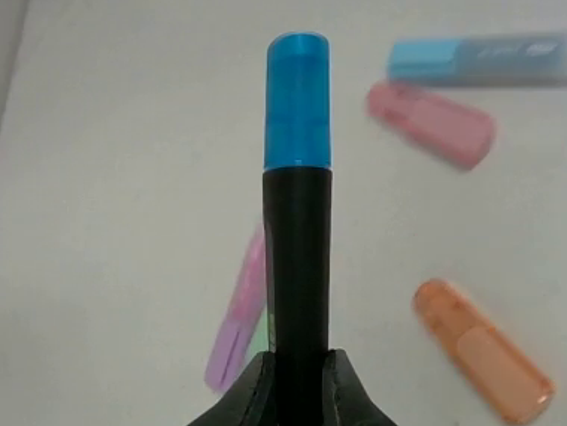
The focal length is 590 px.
<question>Which statement about distance from the camera is true: the blue cap at (297, 59) is nearer or the orange highlighter at (503, 374) is nearer? Answer in JSON.</question>
<answer>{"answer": "the blue cap is nearer"}</answer>
<question>If the arm drove the camera straight at either of the pink highlighter at (457, 130) or the blue cap at (297, 59) at the same speed, which would leave less time to stop before impact? Answer in JSON.</question>
<answer>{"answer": "the blue cap"}</answer>
<question>Tapping the blue cap at (297, 59) on its right side as the camera sees it: will that move the blue cap at (297, 59) away from the orange highlighter at (503, 374)? Answer in JSON.</question>
<answer>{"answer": "yes"}</answer>
<question>Would a sticker reading 'bigger of the pair' be misplaced if it went on the orange highlighter at (503, 374) rather than the blue cap at (297, 59)? Answer in JSON.</question>
<answer>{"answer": "no"}</answer>
<question>If you numbered the blue cap at (297, 59) and the orange highlighter at (503, 374) from left to right, which would get number 1: the blue cap at (297, 59) or the orange highlighter at (503, 374)? Answer in JSON.</question>
<answer>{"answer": "the blue cap"}</answer>
<question>If detections are sorted by top-left-origin y in ascending order, which comes first, the pink highlighter at (457, 130) or the orange highlighter at (503, 374)? Answer in JSON.</question>
<answer>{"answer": "the pink highlighter"}</answer>
